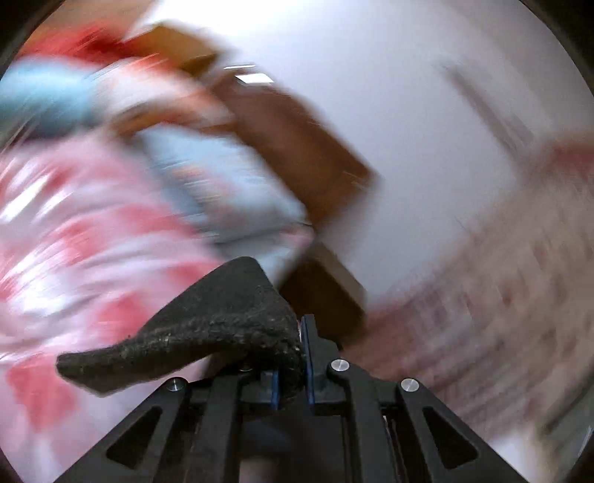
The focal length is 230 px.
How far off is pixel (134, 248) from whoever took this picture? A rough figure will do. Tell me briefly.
The distance from the camera to pixel (134, 248) is 8 inches.
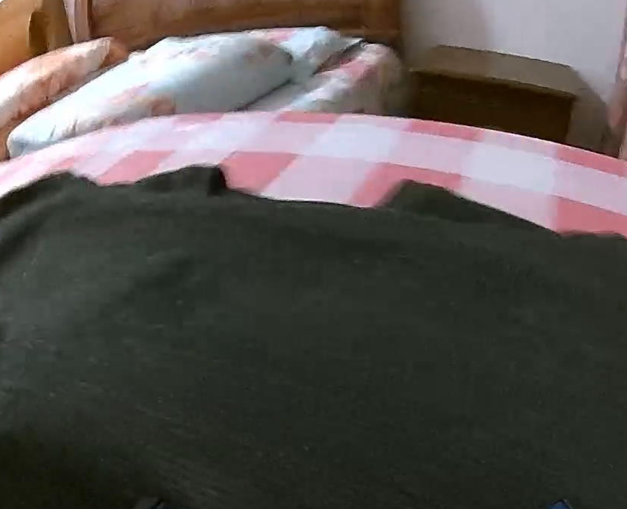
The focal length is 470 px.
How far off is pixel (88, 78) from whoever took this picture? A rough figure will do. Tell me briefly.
The distance from the camera to pixel (88, 78) is 47 inches.
